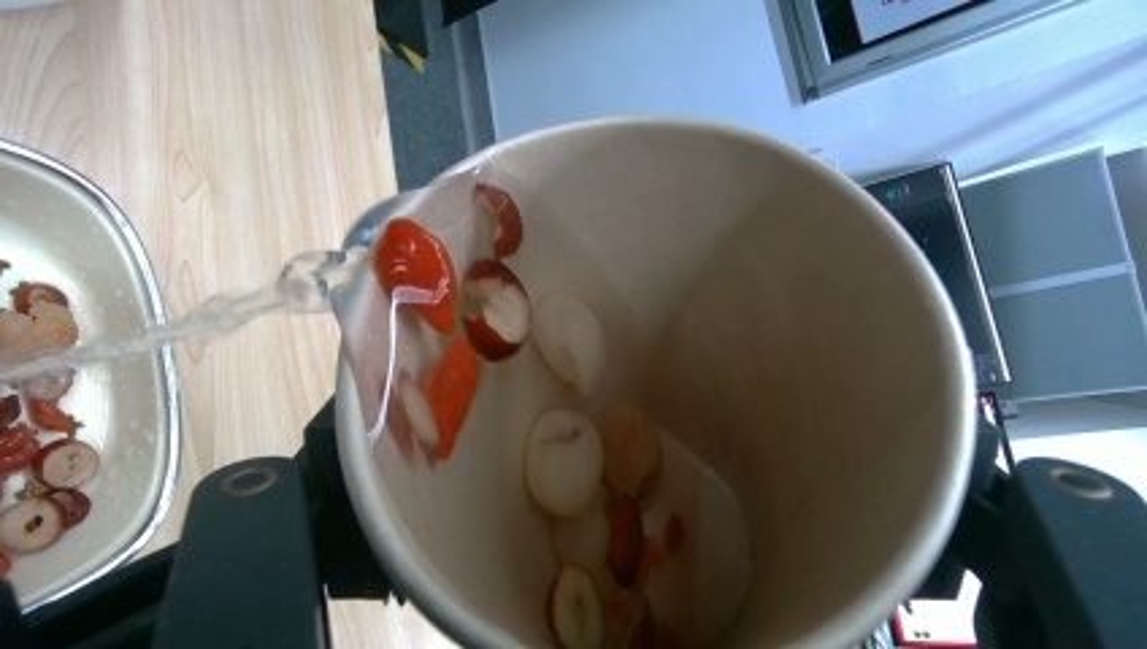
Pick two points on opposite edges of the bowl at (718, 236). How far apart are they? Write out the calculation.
Actual size ≈ 7.5 cm
Edges: (339, 381), (969, 381)
Apparent size = 969 − 339 = 630 px
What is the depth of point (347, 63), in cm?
50.1
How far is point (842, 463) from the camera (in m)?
0.089
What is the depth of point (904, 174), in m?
1.585
